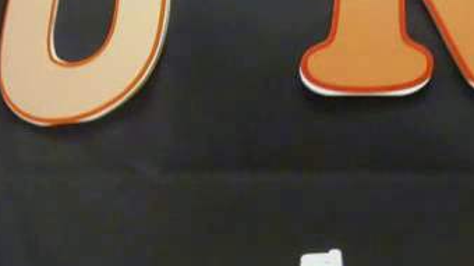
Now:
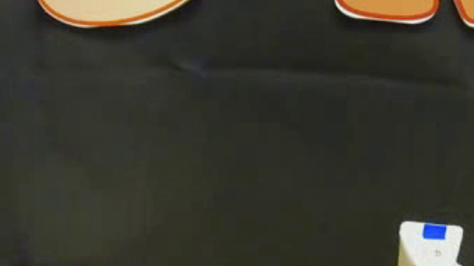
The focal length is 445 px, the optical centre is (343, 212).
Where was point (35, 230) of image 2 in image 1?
out of view
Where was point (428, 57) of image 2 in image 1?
[429, 137]
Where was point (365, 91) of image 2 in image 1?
[353, 186]
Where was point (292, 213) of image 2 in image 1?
out of view
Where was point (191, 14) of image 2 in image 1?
[144, 106]
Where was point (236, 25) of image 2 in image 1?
[191, 116]
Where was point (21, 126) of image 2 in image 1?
out of view
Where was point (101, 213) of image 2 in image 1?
out of view
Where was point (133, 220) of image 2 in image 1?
out of view
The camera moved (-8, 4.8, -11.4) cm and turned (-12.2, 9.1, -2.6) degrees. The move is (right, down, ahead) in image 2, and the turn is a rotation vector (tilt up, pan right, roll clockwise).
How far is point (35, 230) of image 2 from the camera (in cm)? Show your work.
In image 1: out of view, so can't triangulate
Depth ~ 54.3 cm
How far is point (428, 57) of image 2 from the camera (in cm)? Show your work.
In image 1: (429, 137)
Lens distortion: too large to triangulate
Depth ~ 50.5 cm
